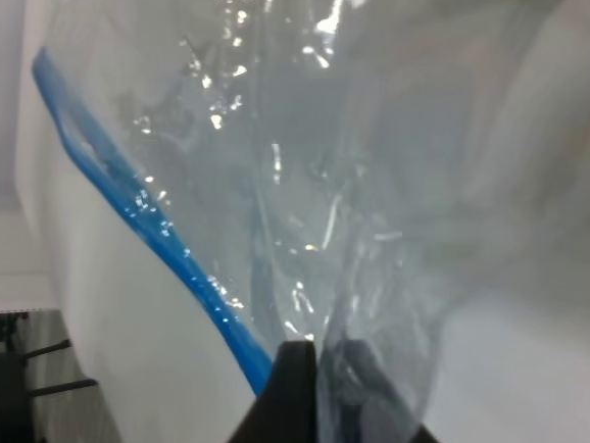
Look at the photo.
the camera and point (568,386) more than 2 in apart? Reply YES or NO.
YES
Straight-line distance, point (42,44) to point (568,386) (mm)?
Somewhere around 664 mm.
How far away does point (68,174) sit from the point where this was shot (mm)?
It's 562 mm away.
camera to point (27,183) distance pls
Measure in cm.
It's roughly 73.5 cm from the lens.
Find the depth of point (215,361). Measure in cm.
It's roughly 29.4 cm from the lens.
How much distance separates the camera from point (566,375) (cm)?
13.8 cm, roughly.
